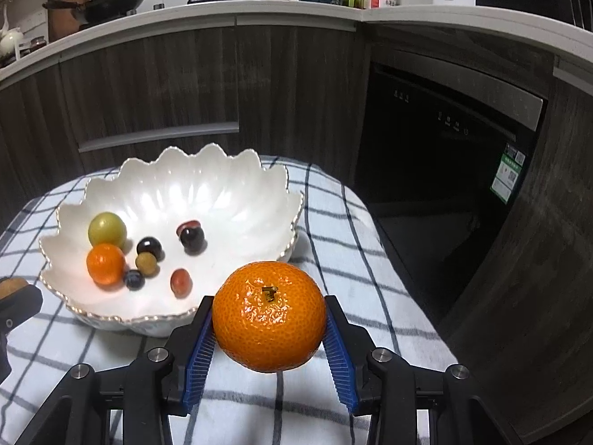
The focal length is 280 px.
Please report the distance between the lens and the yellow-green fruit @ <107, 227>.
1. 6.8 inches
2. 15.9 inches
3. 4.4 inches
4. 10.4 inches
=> 4. 10.4 inches
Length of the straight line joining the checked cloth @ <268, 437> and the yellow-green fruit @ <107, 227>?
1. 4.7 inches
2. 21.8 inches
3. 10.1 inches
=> 3. 10.1 inches
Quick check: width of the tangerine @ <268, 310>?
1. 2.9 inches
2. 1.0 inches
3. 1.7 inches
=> 3. 1.7 inches
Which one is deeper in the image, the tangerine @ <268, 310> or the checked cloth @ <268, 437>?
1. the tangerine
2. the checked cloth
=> 2. the checked cloth
